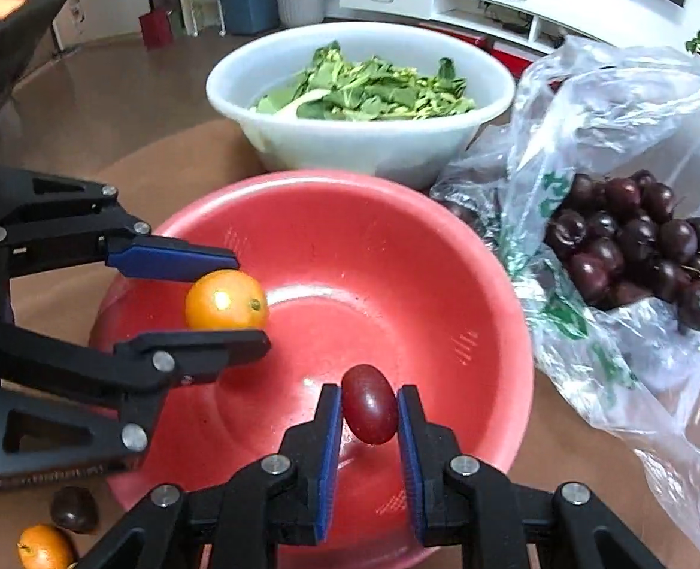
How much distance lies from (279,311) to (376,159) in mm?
106

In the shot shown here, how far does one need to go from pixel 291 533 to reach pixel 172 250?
11.6cm

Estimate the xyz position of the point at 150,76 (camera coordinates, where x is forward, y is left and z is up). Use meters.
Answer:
(1.696, 1.201, 1.247)

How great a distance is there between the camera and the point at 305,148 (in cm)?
20.6

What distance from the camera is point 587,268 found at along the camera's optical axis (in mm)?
176

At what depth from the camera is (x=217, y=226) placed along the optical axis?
0.619 ft

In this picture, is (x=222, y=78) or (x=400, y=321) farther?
(x=222, y=78)

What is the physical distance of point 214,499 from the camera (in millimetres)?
71

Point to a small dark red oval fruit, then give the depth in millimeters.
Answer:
(368, 404), 114 millimeters

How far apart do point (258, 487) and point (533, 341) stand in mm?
139

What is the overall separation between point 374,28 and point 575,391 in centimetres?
36.4

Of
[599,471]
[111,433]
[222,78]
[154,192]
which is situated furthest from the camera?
[154,192]

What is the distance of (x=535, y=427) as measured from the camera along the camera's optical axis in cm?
16.9

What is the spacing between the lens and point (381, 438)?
11.4 centimetres

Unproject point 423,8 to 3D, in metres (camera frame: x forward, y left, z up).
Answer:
(1.387, -0.331, 1.352)

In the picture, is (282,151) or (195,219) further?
(282,151)

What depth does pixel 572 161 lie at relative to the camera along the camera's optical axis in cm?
16.5

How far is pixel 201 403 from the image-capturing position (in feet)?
0.574
